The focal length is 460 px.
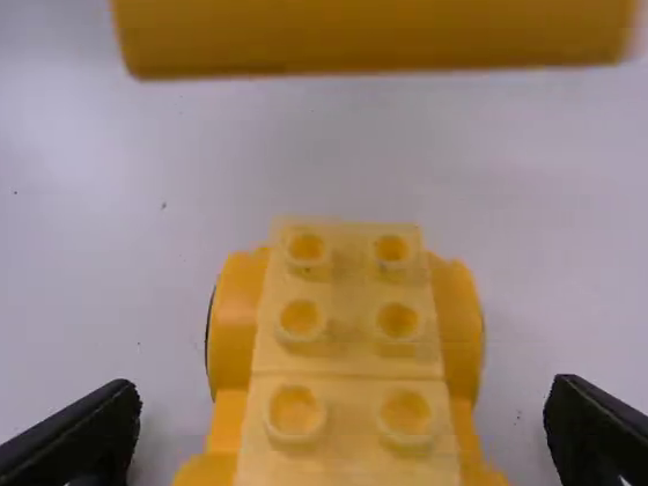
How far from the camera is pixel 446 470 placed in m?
0.064

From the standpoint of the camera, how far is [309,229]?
0.098 meters

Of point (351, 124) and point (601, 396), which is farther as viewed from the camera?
point (351, 124)

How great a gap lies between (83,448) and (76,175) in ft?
0.409

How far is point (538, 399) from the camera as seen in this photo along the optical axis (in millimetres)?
113

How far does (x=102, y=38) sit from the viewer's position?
0.262 meters

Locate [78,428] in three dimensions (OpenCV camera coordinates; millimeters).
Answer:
(-40, 31, 76)

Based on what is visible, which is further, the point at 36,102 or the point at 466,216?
the point at 36,102

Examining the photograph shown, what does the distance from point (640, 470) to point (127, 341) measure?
0.116m

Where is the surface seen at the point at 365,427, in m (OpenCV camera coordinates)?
(0.006, 0.028, 0.069)

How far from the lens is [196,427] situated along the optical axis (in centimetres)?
10.8

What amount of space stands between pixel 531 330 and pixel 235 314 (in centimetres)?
8.5

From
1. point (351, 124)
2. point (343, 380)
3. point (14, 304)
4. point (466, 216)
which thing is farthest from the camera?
point (351, 124)

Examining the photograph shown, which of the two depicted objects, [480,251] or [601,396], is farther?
[480,251]

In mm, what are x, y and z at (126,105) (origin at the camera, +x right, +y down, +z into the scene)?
(-90, -63, 210)

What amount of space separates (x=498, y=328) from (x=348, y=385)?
7.0 cm

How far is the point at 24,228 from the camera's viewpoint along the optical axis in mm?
153

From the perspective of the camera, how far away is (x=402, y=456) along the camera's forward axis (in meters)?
0.066

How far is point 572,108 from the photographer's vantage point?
0.711 ft

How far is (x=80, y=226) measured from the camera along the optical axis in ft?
0.507

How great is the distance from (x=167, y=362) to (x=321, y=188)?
0.271ft

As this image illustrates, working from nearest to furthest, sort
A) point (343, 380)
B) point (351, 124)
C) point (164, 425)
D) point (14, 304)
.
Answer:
point (343, 380)
point (164, 425)
point (14, 304)
point (351, 124)

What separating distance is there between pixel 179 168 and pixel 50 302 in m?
0.068
